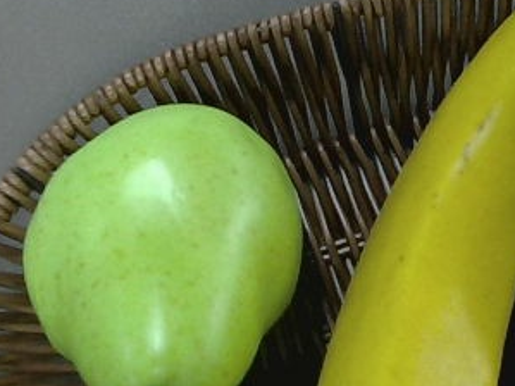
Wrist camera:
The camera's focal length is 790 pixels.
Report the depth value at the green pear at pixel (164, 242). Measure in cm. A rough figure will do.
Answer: 18 cm
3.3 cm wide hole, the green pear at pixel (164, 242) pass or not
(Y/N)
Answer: N
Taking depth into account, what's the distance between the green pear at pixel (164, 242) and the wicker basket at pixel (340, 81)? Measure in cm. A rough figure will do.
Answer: 9 cm
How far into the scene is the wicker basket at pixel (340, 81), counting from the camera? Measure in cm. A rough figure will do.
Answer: 25 cm
